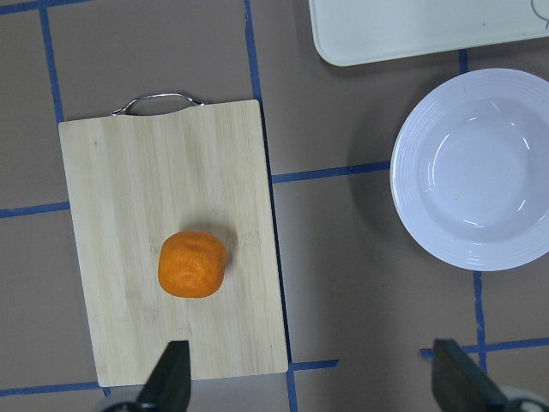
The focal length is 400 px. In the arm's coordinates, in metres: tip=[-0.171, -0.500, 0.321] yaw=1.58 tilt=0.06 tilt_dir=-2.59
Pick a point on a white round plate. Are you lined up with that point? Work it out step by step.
White round plate: at (469, 162)
Where the gripper would land: (297, 238)
Gap right in the picture ≈ 0.202 m
Gap up in the picture ≈ 0.088 m
Picture right, in the arm's axes = (cos(yaw), sin(yaw)) = (cos(1.58), sin(1.58)) = (-0.009, 1.000)
Picture up, in the arm's axes = (-sin(yaw), cos(yaw)) = (-1.000, -0.009)
Move = gap right · picture right + gap up · picture up = 0.202 · (-0.009, 1.000) + 0.088 · (-1.000, -0.009) = (-0.090, 0.201) m
Target = tip + move = (-0.171, -0.500) + (-0.090, 0.201) = (-0.261, -0.299) m
Distance to move = √((-0.090)² + 0.201²) = 0.220 m
Lined up (within 0.02 m)? 0.220 ≥ 0.02, so no
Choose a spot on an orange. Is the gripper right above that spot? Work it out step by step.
Orange: at (193, 257)
Where the gripper would land: (297, 238)
Gap right in the picture ≈ -0.110 m
Gap up in the picture ≈ -0.008 m
Picture right, in the arm's axes = (cos(yaw), sin(yaw)) = (cos(1.58), sin(1.58)) = (-0.009, 1.000)
Picture up, in the arm's axes = (-sin(yaw), cos(yaw)) = (-1.000, -0.009)
Move = gap right · picture right + gap up · picture up = -0.110 · (-0.009, 1.000) + (-0.008) · (-1.000, -0.009) = (0.009, -0.110) m
Target = tip + move = (-0.171, -0.500) + (0.009, -0.110) = (-0.162, -0.610) m
Distance to move = √(0.009² + (-0.110)²) = 0.110 m
Lined up (within 0.02 m)? 0.110 ≥ 0.02, so no
